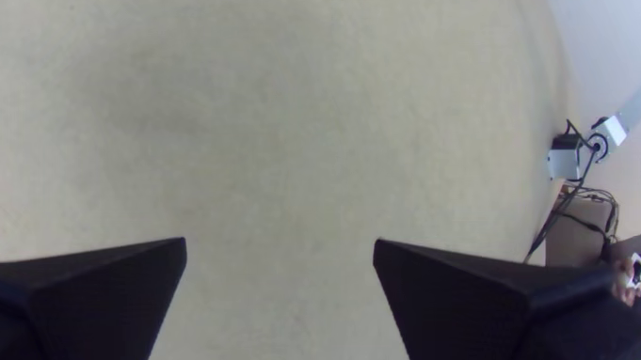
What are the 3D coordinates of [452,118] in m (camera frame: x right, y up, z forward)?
(0.138, 0.061, 0.314)

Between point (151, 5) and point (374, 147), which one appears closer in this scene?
point (151, 5)

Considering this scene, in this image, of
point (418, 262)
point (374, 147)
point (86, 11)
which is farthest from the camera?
point (374, 147)

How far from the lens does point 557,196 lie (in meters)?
0.508

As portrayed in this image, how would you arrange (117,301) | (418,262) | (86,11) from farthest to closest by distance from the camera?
(86,11), (418,262), (117,301)

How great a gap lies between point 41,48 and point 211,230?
0.168m

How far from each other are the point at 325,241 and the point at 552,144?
19.33 inches

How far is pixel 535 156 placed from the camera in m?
0.433

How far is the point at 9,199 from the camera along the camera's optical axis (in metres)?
0.132

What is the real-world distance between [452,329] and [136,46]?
21.4cm

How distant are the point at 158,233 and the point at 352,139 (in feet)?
0.515

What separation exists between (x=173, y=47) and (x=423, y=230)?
0.863 ft

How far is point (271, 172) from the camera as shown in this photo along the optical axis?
0.721 feet

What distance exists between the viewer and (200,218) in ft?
0.648

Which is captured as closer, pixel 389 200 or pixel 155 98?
pixel 155 98

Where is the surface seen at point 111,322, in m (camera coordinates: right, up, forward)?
(-0.046, -0.034, 0.058)

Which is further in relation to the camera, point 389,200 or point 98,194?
point 389,200

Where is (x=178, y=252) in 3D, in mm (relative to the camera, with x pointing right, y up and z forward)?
(-46, -24, 98)

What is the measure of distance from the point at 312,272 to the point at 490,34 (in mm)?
370

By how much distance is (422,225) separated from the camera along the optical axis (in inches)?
11.74

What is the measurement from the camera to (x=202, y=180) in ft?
0.645

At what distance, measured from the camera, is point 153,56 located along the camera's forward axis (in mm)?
175

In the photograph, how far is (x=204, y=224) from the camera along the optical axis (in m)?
0.199
